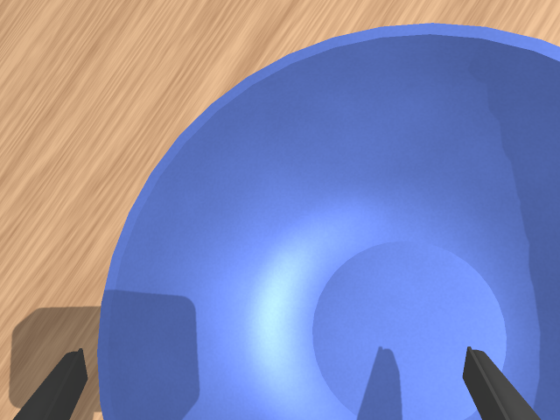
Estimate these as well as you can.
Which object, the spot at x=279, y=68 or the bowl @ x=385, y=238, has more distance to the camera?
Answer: bowl @ x=385, y=238
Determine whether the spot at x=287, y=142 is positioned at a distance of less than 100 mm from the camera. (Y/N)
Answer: N
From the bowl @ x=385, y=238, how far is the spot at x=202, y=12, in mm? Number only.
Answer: 121
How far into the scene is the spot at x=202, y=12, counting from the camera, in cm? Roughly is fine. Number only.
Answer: 22
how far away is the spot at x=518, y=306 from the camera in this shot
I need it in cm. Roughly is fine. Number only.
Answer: 15
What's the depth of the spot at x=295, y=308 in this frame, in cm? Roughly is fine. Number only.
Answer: 16
